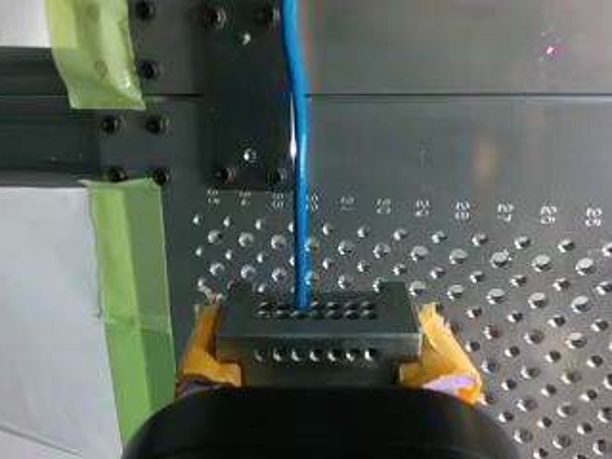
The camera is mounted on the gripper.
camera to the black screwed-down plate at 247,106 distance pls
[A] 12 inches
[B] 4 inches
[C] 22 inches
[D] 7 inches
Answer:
A
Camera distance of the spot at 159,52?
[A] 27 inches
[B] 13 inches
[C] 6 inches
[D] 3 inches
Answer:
B
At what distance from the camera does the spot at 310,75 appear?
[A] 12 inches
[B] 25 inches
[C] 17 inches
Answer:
A
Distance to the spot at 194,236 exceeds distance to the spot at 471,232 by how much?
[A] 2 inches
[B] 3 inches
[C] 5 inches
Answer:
A
